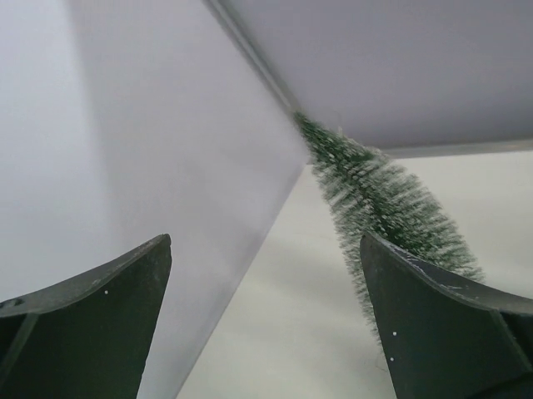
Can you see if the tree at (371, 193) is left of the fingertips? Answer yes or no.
no
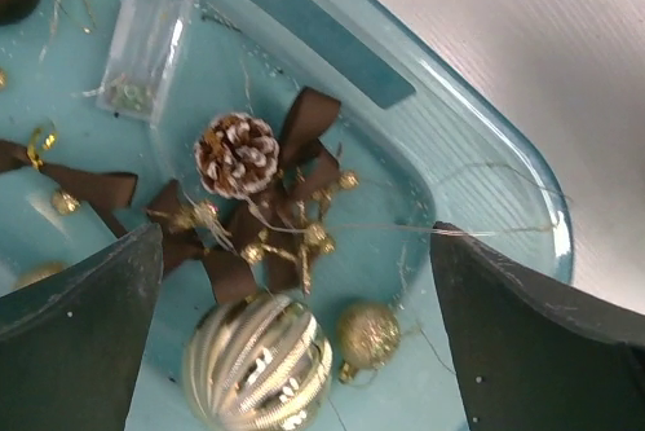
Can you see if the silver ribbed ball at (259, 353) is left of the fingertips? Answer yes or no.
yes
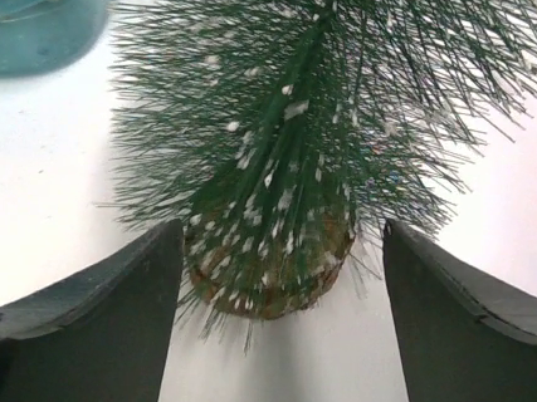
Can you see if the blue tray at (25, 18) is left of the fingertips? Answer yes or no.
yes
